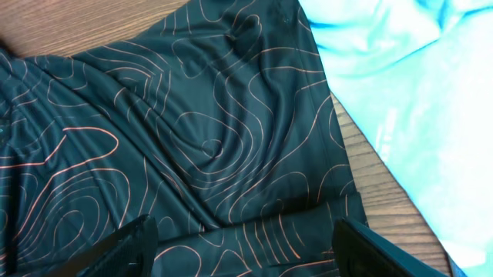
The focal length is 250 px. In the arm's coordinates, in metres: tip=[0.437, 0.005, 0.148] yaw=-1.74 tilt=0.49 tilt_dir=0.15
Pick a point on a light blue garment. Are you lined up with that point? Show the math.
Light blue garment: pixel (406, 48)
Spot straight below the gripper: (271, 178)
Gap right in the image ≈ 0.112 m
Gap up in the image ≈ 0.110 m
Image right, in the arm's axes = (cos(yaw), sin(yaw)) = (cos(-1.74), sin(-1.74)) = (-0.168, -0.986)
Image up, in the arm's axes = (-sin(yaw), cos(yaw)) = (0.986, -0.168)
Move = gap right × image right + gap up × image up = 0.112 × (-0.168, -0.986) + 0.110 × (0.986, -0.168) = (0.090, -0.129) m
New position = tip + move = (0.437, 0.005) + (0.090, -0.129) = (0.527, -0.124) m
Length of the move = √(0.090² + (-0.129)²) = 0.157 m
Lined up (within 0.02 m)? 0.157 ≥ 0.02, so no
